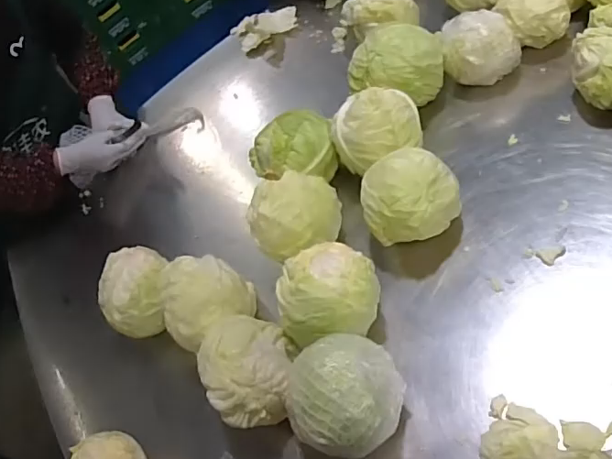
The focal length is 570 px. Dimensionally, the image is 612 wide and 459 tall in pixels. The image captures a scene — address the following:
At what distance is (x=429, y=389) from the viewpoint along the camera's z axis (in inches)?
24.42

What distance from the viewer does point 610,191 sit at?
2.178 feet

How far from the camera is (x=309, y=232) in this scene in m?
0.712

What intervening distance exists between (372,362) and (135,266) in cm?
40.7

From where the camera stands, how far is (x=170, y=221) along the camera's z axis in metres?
1.054

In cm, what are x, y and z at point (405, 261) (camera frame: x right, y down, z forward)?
(13.2, 4.2, 73.4)

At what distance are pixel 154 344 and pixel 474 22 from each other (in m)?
0.683

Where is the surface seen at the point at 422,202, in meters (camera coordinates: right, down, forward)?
(0.135, -0.032, 0.651)

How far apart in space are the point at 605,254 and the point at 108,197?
0.955 m

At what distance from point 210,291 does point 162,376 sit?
20.0cm

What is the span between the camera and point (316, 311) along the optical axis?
62.2 centimetres

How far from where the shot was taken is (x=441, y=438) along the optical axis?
1.913 feet

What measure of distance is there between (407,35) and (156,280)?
19.10 inches

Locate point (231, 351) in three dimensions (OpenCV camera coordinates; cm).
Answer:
(-8.7, 13.1, 62.2)

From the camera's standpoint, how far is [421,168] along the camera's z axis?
659mm

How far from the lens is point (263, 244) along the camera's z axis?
73.8cm

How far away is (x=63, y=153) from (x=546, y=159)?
914 mm

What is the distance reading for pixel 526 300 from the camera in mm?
628
